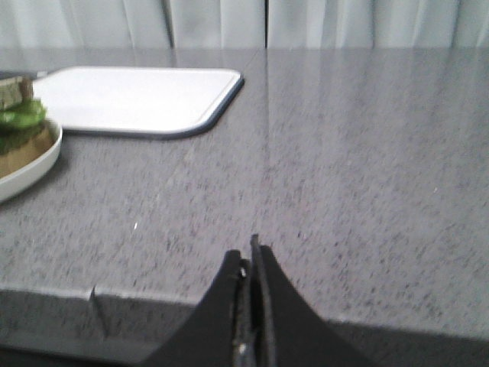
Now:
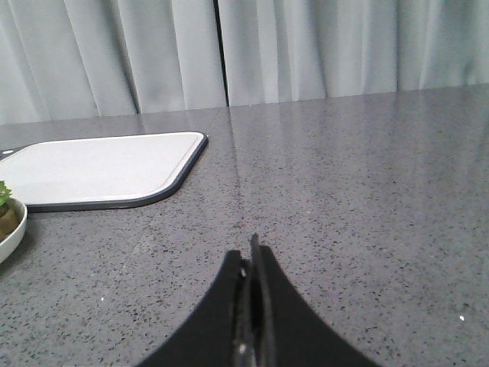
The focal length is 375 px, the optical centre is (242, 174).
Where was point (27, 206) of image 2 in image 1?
[63, 127]
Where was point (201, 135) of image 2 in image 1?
[237, 75]
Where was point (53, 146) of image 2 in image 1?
[86, 72]
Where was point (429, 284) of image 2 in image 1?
[478, 248]
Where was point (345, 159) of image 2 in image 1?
[391, 112]
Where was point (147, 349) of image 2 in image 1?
[180, 278]
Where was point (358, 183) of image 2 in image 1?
[405, 139]
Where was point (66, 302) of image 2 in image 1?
[100, 224]
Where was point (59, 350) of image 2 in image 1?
[93, 270]
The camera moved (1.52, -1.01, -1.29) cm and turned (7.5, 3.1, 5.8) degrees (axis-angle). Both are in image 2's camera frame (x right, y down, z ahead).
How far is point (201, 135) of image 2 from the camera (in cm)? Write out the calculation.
In image 1: (237, 75)
Lens distortion: small
Without the rotation = (237, 75) rotated by (-7.5, -3.1, -5.8) degrees = (210, 128)
Disparity in x = 210 - 201 = 9 px, too small to triangulate
Depth by eye: about 57.8 cm
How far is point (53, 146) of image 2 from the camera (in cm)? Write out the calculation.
In image 1: (86, 72)
Lens distortion: small
Without the rotation = (86, 72) rotated by (-7.5, -3.1, -5.8) degrees = (59, 138)
Disparity in y = 138 - 146 = -8 px, too small to triangulate
Depth by eye: about 61.8 cm
